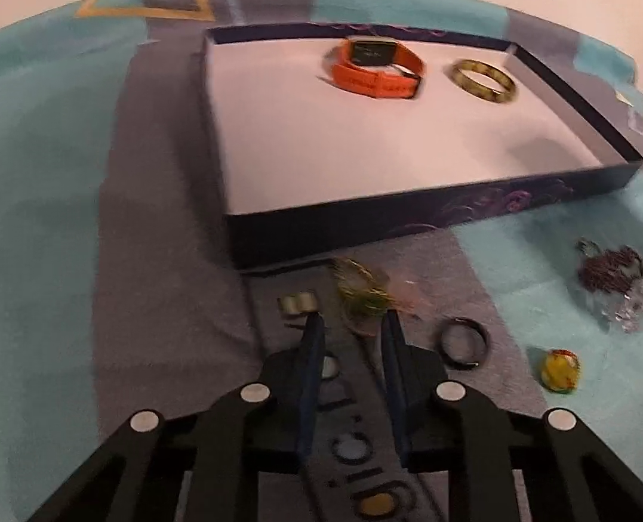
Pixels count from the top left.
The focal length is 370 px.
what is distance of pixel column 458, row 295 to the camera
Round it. The camera is 0.15 m from pixel column 458, row 295.
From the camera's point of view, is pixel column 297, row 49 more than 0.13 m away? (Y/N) Y.
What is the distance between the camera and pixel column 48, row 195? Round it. Its depth is about 0.16 m.
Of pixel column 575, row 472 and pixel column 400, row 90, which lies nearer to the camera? It's pixel column 575, row 472.
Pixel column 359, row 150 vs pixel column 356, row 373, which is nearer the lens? Pixel column 356, row 373 is nearer.
